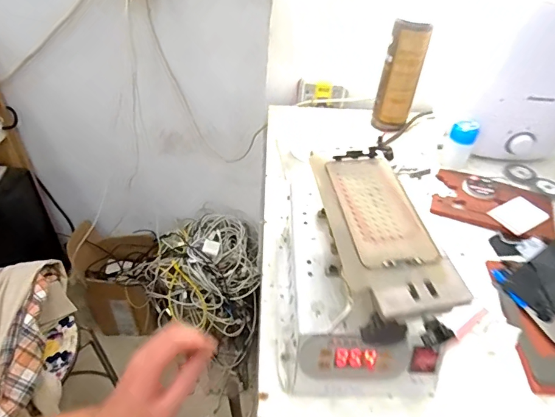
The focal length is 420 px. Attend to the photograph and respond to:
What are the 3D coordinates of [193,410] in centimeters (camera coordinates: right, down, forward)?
(-22.5, 53.8, 111.0)

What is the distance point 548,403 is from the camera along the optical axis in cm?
40.6

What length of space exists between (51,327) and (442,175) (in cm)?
74.7

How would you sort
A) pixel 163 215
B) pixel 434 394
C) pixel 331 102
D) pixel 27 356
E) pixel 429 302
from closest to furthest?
pixel 429 302 < pixel 434 394 < pixel 27 356 < pixel 331 102 < pixel 163 215

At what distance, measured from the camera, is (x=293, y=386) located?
395 millimetres

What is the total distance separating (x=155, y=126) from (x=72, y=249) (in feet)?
1.321

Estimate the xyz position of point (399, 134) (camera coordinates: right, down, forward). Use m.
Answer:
(0.218, -0.132, 0.744)

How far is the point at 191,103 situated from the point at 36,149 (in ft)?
1.480

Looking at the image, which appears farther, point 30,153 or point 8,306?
point 30,153

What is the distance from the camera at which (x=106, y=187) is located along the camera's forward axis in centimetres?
117.5

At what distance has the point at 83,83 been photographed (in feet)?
3.192

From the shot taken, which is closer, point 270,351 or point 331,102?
point 270,351

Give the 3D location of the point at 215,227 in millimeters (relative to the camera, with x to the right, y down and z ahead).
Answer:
(-177, 53, 1190)

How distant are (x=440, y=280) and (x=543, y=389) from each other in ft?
0.685

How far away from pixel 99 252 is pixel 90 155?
0.994 feet

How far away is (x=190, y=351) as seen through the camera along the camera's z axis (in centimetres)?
41.4

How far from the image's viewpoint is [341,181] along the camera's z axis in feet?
1.323

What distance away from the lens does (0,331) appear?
0.696 metres

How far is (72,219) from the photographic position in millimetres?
1269

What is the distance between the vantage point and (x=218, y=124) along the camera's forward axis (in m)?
1.079

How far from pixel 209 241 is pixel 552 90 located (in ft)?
2.710

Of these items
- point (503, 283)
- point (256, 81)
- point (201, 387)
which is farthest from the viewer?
point (201, 387)

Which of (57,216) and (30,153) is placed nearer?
(30,153)
